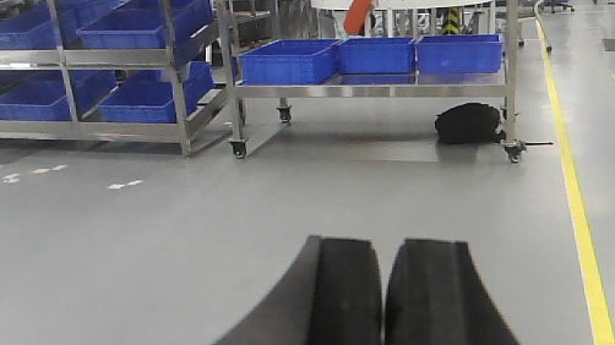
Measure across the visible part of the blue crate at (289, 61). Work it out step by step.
Actual size: about 49.0 cm
Opposite edges: (241, 61), (337, 61)
Size in the image = 337 - 241 = 96 px
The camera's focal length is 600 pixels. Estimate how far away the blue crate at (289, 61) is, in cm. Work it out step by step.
Distance from the camera = focal length * actual size / size in the image = 600 * 49.0 / 96 = 306.2 cm
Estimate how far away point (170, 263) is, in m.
2.024
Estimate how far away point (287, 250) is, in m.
2.082
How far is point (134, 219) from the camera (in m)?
2.370
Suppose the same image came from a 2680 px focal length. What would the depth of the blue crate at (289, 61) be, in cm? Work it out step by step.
Distance from the camera = focal length * actual size / size in the image = 2680 * 49.0 / 96 = 1367.9 cm
